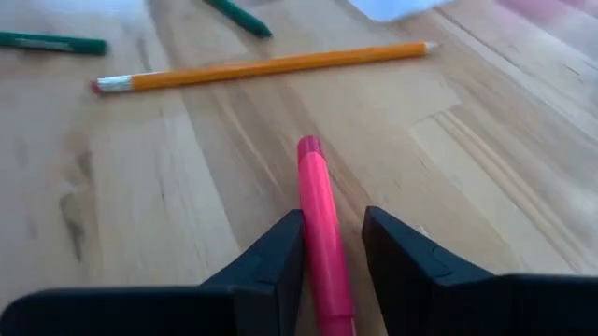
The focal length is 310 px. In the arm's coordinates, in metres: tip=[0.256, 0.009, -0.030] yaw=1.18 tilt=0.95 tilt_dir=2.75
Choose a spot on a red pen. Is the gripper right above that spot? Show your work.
Red pen: at (320, 200)
Where the gripper would land: (334, 221)
Error right in the image ≈ -0.005 m
Error up in the image ≈ 0.002 m
Image right, in the arm's axes = (cos(yaw), sin(yaw)) = (cos(1.18), sin(1.18)) = (0.381, 0.925)
Image up, in the arm's axes = (-sin(yaw), cos(yaw)) = (-0.925, 0.381)
Move = error right × image right + error up × image up = -0.005 × (0.381, 0.925) + 0.002 × (-0.925, 0.381) = (-0.004, -0.004) m
Target = tip + move = (0.256, 0.009) + (-0.004, -0.004) = (0.252, 0.005) m
Distance to move = √((-0.004)² + (-0.004)²) = 0.006 m
Lined up (within 0.02 m)? 0.006 < 0.02, so yes
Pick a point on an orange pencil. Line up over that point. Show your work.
Orange pencil: at (263, 67)
Where the gripper would land: (334, 221)
Error right in the image ≈ -0.030 m
Error up in the image ≈ 0.072 m
Image right, in the arm's axes = (cos(yaw), sin(yaw)) = (cos(1.18), sin(1.18)) = (0.381, 0.925)
Image up, in the arm's axes = (-sin(yaw), cos(yaw)) = (-0.925, 0.381)
Move = error right × image right + error up × image up = -0.030 × (0.381, 0.925) + 0.072 × (-0.925, 0.381) = (-0.078, 0.000) m
Target = tip + move = (0.256, 0.009) + (-0.078, 0.000) = (0.178, 0.009) m
Distance to move = √((-0.078)² + 0.000²) = 0.078 m
Lined up already (within 0.02 m)? 0.078 ≥ 0.02, so no
